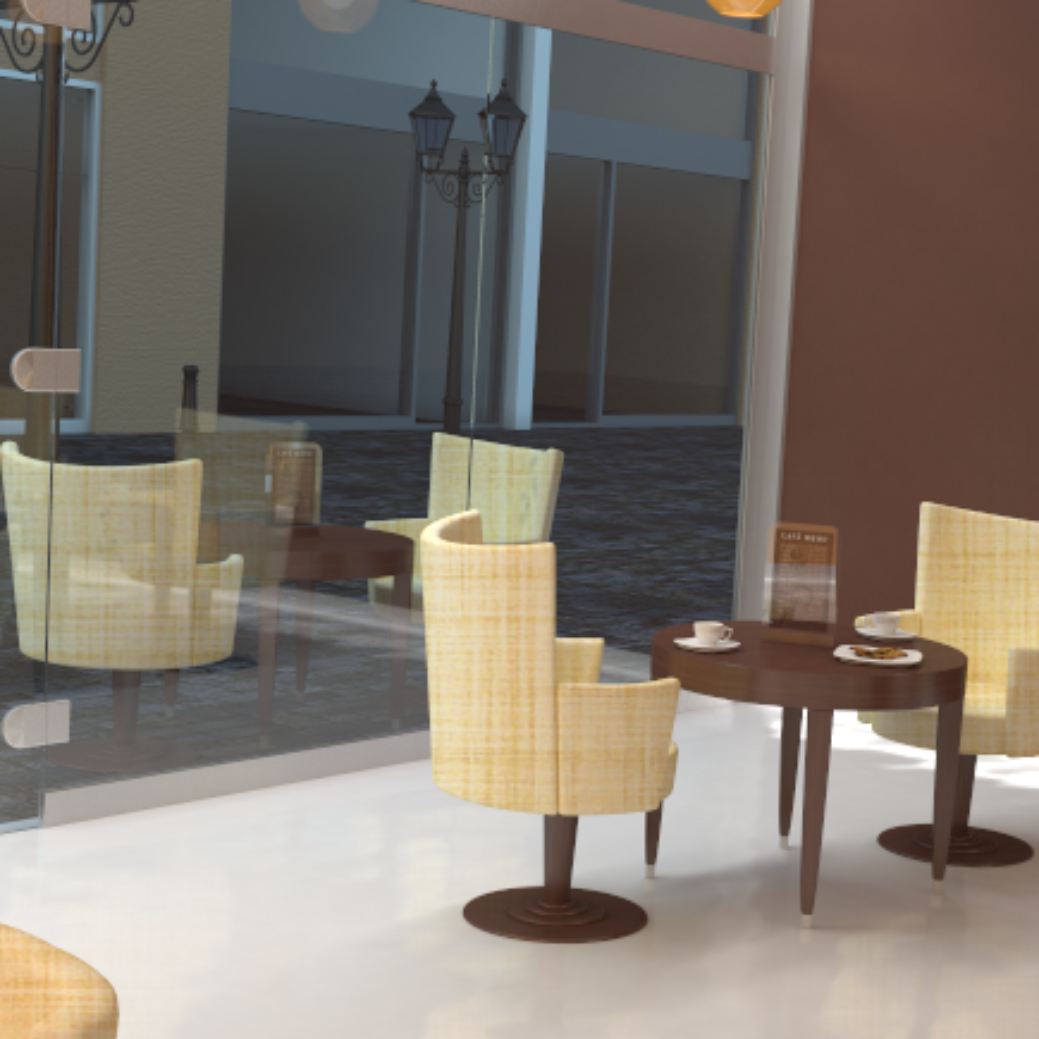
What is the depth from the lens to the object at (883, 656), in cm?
569.8
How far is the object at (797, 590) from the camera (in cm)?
587.3
